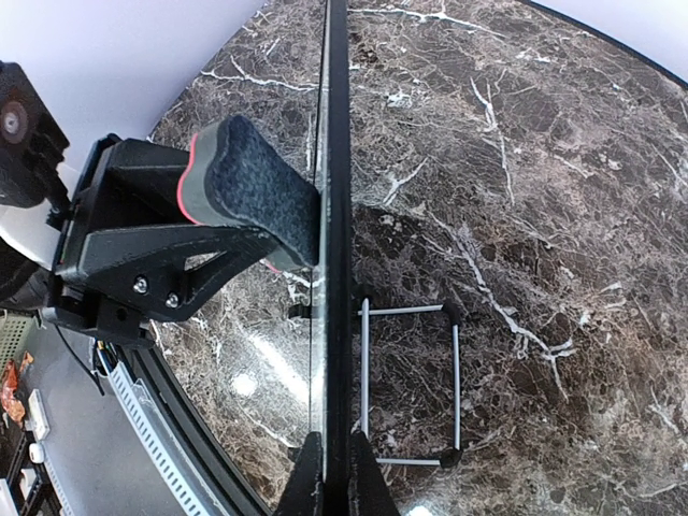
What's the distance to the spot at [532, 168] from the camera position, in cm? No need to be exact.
33 centimetres
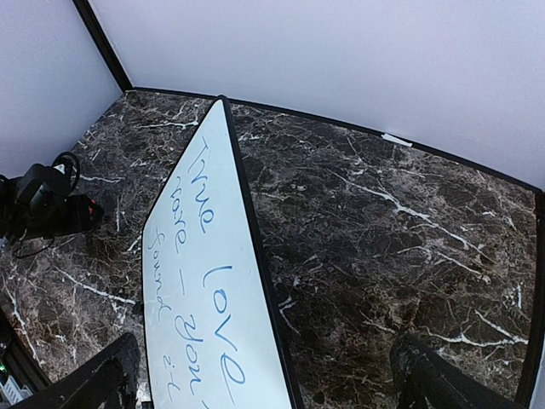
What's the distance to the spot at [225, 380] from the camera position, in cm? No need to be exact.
19 centimetres
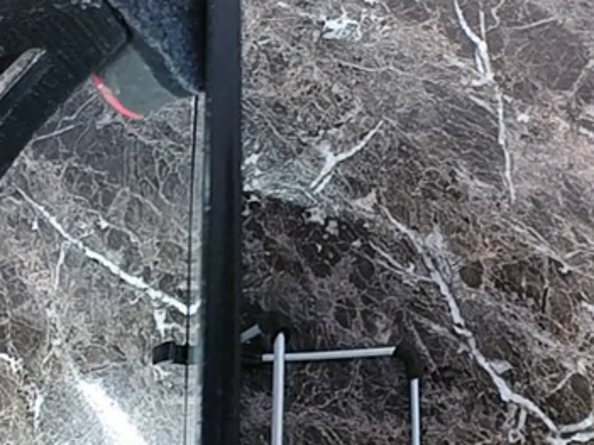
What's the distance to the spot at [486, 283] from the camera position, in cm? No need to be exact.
35 centimetres
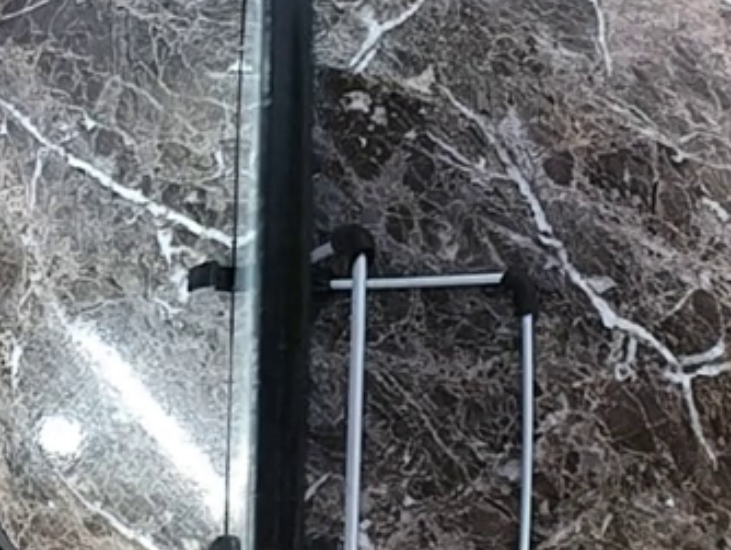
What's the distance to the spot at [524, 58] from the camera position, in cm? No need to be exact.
37 centimetres
